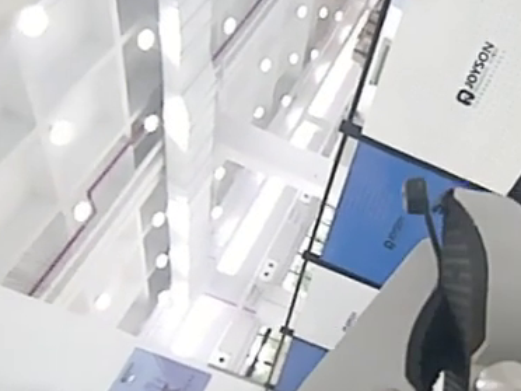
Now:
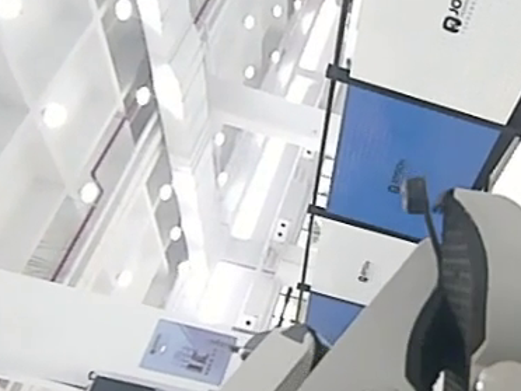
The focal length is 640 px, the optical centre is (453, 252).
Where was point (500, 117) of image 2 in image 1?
[502, 187]
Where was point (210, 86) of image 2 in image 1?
[219, 121]
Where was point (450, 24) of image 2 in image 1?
[463, 97]
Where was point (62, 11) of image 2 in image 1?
[85, 35]
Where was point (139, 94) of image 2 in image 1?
[147, 121]
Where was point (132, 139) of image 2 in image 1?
[133, 164]
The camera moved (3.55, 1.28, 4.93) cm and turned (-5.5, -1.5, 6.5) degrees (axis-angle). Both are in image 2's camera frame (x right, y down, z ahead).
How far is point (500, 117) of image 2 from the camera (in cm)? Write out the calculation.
Match in image 1: (502, 187)
Lens distortion: small
Corrected for the turn = (502, 187) rotated by (5.5, 1.5, -6.5) degrees = (508, 118)
Disparity in x = 508 - 500 = 8 px, too small to triangulate
Estimated depth ~ 315.9 cm
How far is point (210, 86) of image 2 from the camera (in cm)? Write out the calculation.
Match in image 1: (219, 121)
Lens distortion: small
Corrected for the turn = (219, 121) rotated by (5.5, 1.5, -6.5) degrees = (216, 84)
Disparity in x = 216 - 210 = 6 px, too small to triangulate
Estimated depth ~ 681.4 cm
